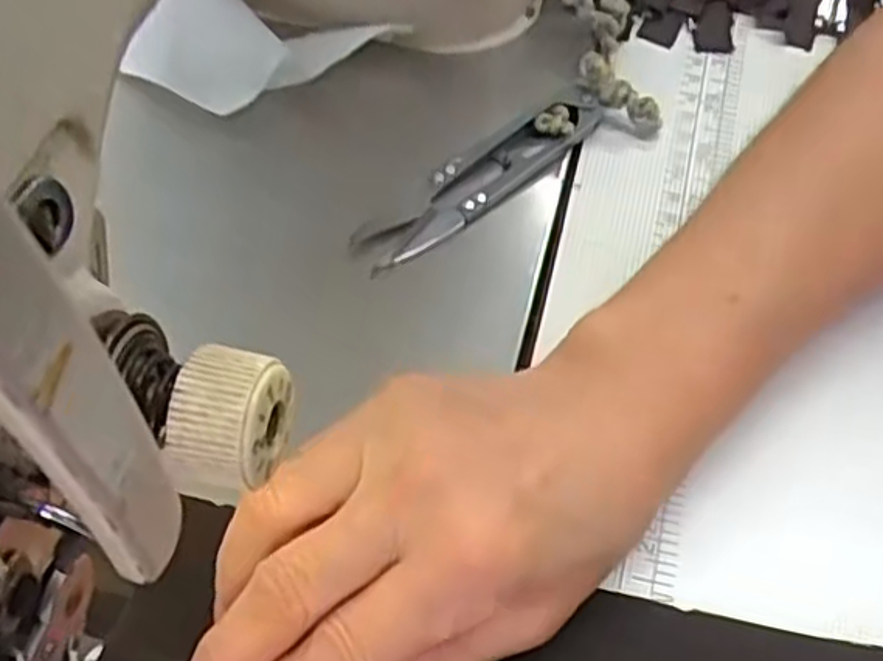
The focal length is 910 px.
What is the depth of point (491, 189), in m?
0.30
